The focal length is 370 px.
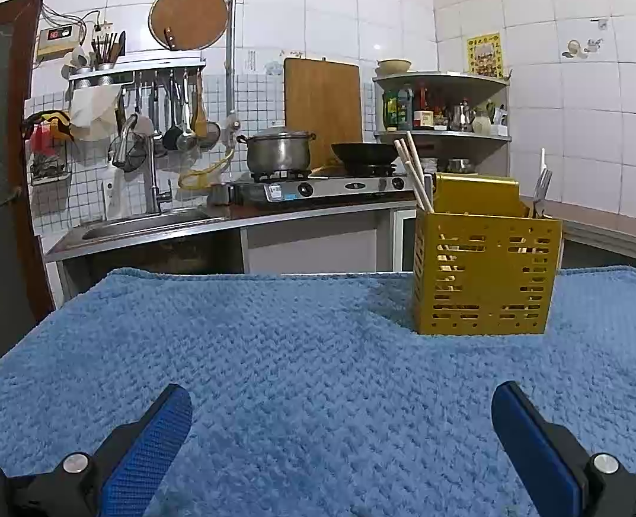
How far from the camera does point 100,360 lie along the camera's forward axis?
1.054 ft

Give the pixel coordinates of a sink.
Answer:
[144, 224]

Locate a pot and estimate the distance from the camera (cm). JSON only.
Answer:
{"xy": [278, 150], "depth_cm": 130.5}

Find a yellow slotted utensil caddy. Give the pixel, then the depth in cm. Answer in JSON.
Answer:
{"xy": [484, 275], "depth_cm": 34.6}

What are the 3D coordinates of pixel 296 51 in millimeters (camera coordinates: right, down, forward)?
(-121, -1038, 1625)

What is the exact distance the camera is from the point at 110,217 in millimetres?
1332

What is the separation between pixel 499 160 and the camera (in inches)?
72.40

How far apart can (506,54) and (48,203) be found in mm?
2380

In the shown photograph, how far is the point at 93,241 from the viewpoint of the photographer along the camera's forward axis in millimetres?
929

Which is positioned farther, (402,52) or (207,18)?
(402,52)

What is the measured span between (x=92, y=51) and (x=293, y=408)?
160.2cm

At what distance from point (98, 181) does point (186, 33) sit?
0.747 meters

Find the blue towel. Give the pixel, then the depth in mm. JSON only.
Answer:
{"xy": [327, 380], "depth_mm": 299}

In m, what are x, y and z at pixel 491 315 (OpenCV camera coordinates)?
(0.183, 0.059, 0.356)

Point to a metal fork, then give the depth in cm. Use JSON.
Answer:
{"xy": [540, 192], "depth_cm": 38.1}

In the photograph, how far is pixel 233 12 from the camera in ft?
4.603

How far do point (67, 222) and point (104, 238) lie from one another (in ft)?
1.896

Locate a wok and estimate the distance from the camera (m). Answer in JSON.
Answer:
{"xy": [363, 155], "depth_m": 1.511}

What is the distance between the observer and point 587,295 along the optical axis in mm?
441

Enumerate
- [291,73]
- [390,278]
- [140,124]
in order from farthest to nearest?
[291,73] → [140,124] → [390,278]

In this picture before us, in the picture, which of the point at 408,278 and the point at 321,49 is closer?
the point at 408,278

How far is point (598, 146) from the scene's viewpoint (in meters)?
1.293

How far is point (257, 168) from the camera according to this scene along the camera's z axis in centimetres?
133.9
